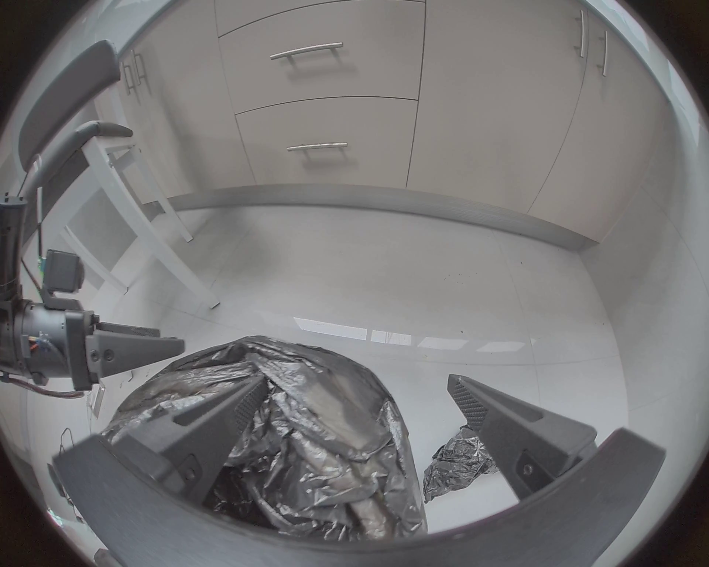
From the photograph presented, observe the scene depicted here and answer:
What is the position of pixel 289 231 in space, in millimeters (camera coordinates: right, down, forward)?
(-195, -157, 548)

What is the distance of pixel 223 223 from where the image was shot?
60.1 cm

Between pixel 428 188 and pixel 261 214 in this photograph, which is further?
pixel 261 214

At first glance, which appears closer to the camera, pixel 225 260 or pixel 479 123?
pixel 479 123

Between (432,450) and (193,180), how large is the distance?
0.997 meters

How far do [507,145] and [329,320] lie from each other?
56.7cm

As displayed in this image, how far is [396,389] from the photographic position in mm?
299

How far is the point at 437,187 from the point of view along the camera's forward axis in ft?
1.448

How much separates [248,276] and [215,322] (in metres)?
0.140

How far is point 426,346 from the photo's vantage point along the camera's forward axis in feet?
1.120

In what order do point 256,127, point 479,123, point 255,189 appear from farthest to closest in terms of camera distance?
point 255,189
point 256,127
point 479,123

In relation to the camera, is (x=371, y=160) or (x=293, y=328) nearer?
(x=293, y=328)

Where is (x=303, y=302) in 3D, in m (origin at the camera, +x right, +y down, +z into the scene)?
(-0.110, 0.041, 0.405)

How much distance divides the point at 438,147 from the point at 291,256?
1.472 feet

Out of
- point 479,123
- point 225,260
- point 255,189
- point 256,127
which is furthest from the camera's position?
point 255,189

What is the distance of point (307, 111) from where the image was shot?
33.9cm

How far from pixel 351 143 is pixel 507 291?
530 mm

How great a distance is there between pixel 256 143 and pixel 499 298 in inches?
29.27

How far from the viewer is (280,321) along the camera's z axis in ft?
1.243

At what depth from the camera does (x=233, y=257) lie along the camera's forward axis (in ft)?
1.626

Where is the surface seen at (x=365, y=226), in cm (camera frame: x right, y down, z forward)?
(3.1, -16.7, 54.8)

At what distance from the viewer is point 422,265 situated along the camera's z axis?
45.8 centimetres

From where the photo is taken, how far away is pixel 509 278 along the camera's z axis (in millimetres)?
428
